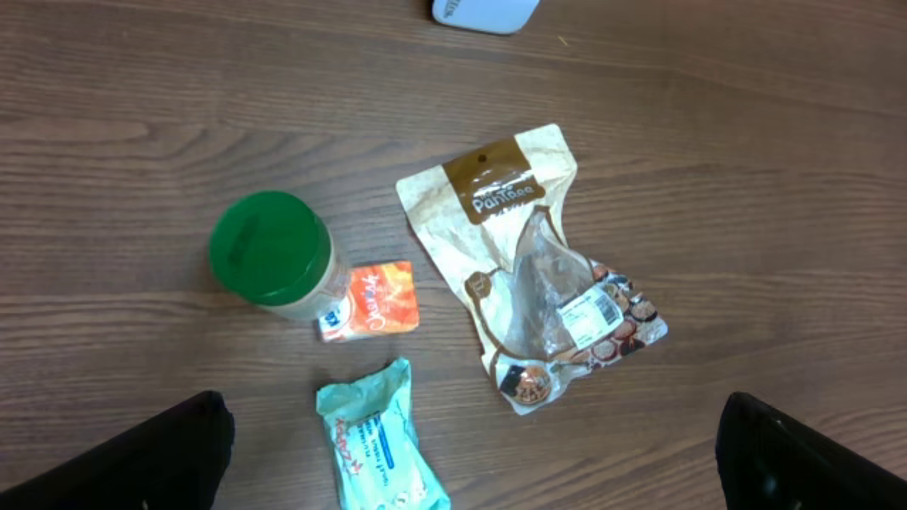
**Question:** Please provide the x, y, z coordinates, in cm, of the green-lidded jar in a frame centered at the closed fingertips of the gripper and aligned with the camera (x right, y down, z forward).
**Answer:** (-10.1, -3.0, 16.9)

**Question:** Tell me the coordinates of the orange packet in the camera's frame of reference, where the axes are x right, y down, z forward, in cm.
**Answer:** (-5.8, 4.2, 34.2)

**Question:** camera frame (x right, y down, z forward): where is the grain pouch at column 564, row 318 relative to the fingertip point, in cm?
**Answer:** (9.1, 1.7, 28.2)

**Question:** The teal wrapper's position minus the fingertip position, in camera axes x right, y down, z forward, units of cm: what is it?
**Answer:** (-4.9, 12.7, 23.7)

